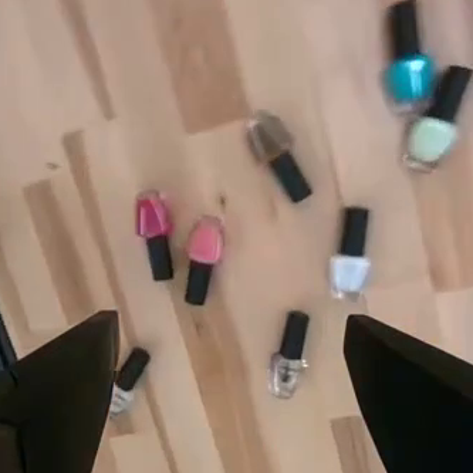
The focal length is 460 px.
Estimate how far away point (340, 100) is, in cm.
29.4
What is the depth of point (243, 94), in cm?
30.3
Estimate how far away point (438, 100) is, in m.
0.273
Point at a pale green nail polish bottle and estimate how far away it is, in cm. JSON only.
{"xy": [433, 131], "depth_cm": 27.4}
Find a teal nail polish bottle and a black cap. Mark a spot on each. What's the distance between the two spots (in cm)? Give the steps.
Teal nail polish bottle: pixel (408, 74), depth ≈ 26.9 cm
Black cap: pixel (459, 74), depth ≈ 26.8 cm
Offset across the image ≈ 3.0 cm
Depth offset = 26.9 - 26.8 = 0.1 cm
Total distance = sqrt(offset across the image^2 + depth offset^2) = sqrt(3.0^2 + 0.1^2) = 3.0 cm
